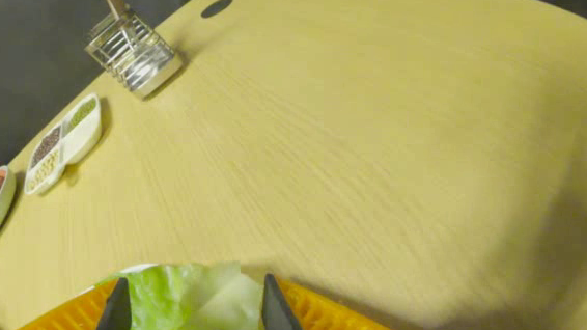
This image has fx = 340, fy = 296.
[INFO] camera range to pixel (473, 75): 18 centimetres.
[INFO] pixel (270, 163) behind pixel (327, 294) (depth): 7 centimetres.
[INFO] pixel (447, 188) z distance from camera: 15 centimetres.
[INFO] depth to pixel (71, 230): 27 centimetres.
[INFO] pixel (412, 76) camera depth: 20 centimetres.
